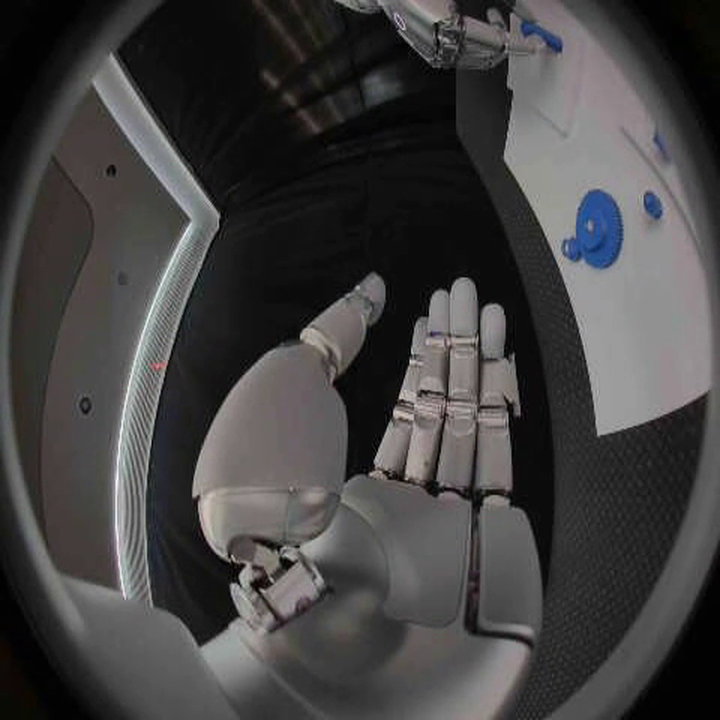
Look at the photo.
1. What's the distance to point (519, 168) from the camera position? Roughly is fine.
~0.22 metres
